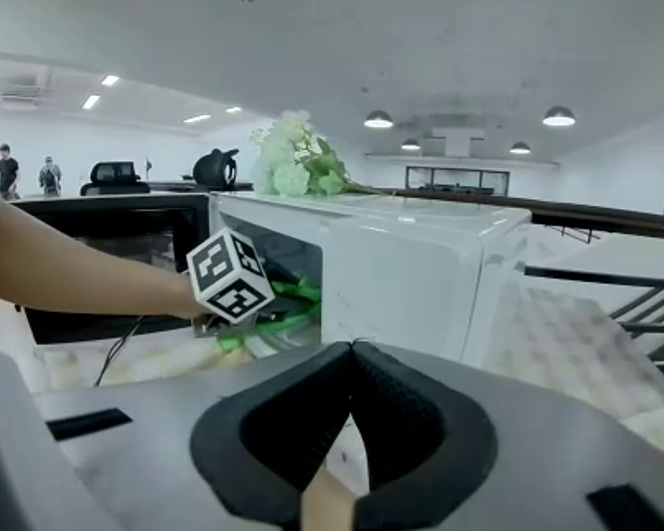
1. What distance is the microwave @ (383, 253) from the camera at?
approx. 119 mm
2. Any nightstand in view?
nope
